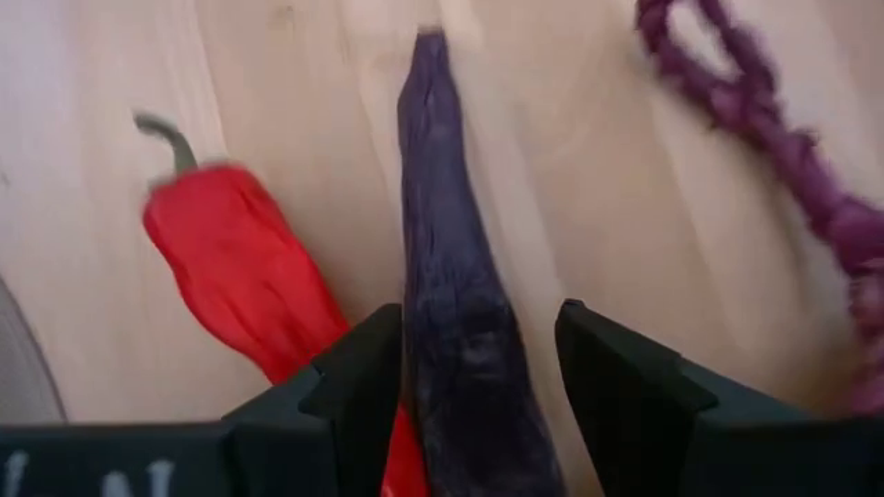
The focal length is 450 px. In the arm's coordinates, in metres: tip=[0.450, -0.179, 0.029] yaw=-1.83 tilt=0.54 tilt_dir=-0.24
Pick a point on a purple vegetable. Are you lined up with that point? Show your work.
Purple vegetable: at (449, 298)
Spot straight below the gripper: (483, 322)
Offset right in the picture ~ -0.009 m
Offset up in the picture ~ 0.005 m
Picture right, in the arm's axes = (cos(yaw), sin(yaw)) = (cos(-1.83), sin(-1.83)) = (-0.256, -0.967)
Picture up, in the arm's axes = (-sin(yaw), cos(yaw)) = (0.967, -0.256)
Move = offset right * picture right + offset up * picture up = -0.009 * (-0.256, -0.967) + 0.005 * (0.967, -0.256) = (0.007, 0.007) m
New position = tip + move = (0.450, -0.179) + (0.007, 0.007) = (0.457, -0.172) m
Distance to move = sqrt(0.007**2 + 0.007**2) = 0.010 m
Lined up (within 0.02 m)? 0.010 < 0.02, so yes
